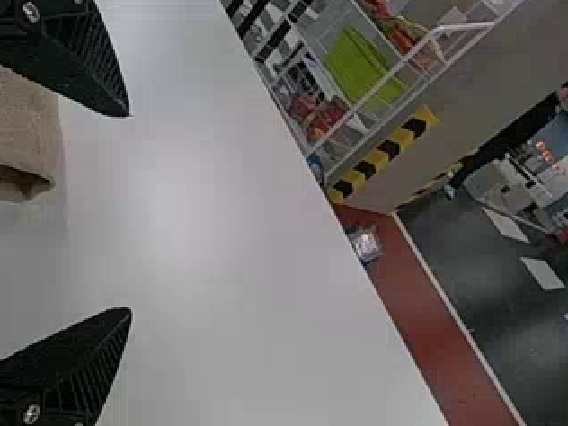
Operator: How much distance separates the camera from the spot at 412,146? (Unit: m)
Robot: 2.34 m
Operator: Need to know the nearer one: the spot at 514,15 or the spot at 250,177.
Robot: The spot at 250,177
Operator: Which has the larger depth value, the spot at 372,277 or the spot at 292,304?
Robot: The spot at 372,277
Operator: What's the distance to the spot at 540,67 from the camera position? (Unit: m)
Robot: 2.14 m
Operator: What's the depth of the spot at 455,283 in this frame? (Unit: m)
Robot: 3.22 m
